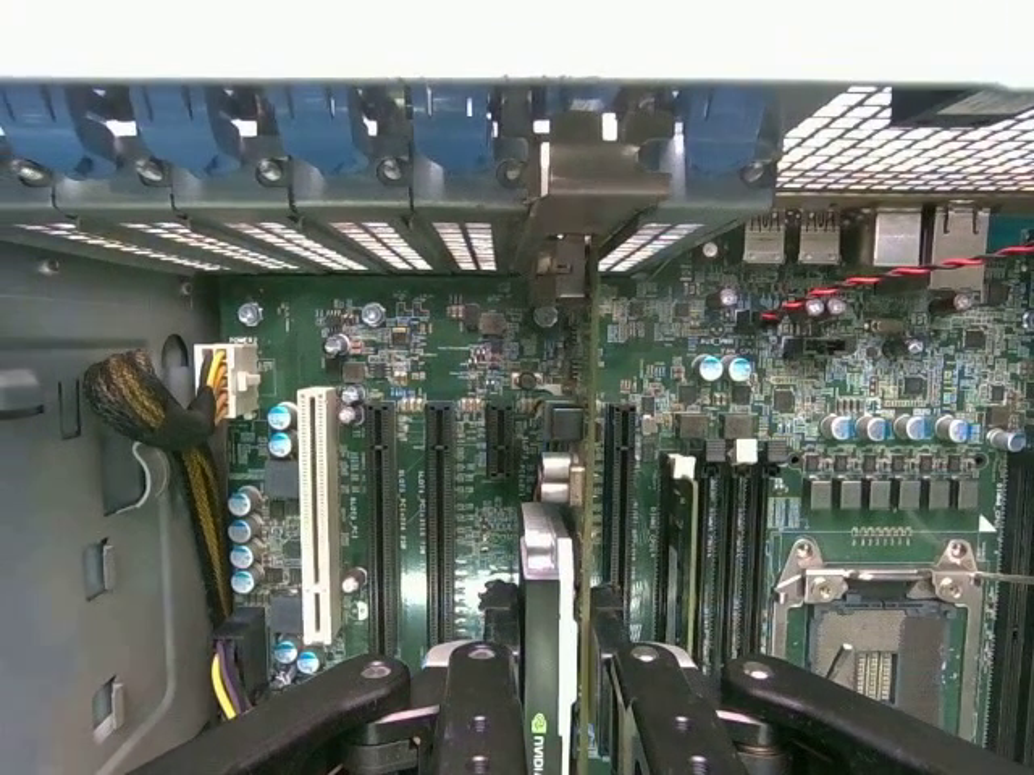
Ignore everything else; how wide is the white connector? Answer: around 1.3 centimeters
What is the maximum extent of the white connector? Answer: around 8.6 centimeters
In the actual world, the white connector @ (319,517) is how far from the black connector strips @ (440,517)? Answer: around 4.1 centimeters
